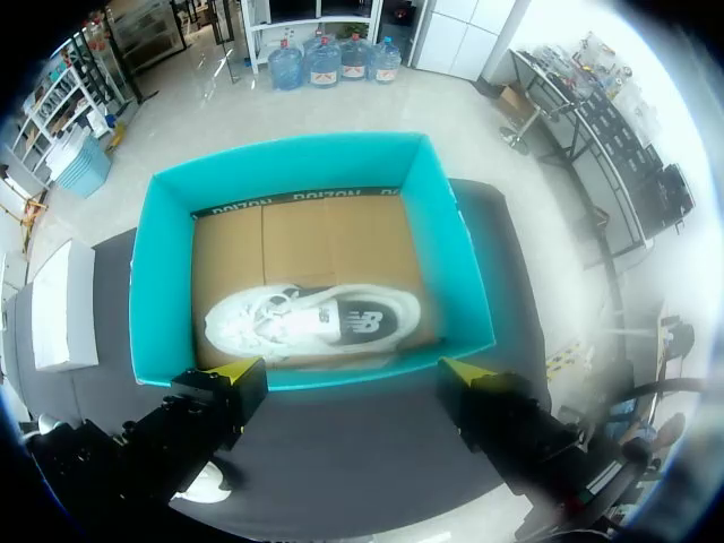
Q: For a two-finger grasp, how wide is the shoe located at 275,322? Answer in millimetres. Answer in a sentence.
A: A gripper closing on the shoe located at 275,322 needs an opening of about 76 mm.
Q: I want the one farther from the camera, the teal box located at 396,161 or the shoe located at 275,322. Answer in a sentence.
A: Ranking the teal box located at 396,161 and the shoe located at 275,322 by depth, the farther comes out as the teal box.
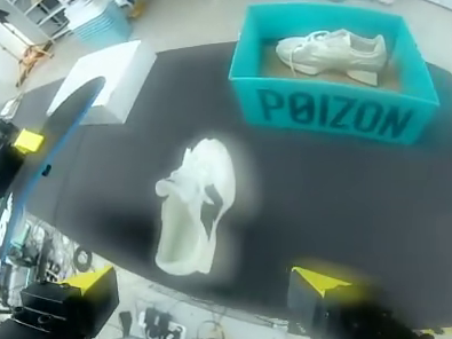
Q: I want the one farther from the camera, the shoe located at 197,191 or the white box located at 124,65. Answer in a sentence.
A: Ranking the shoe located at 197,191 and the white box located at 124,65 by depth, the farther comes out as the white box.
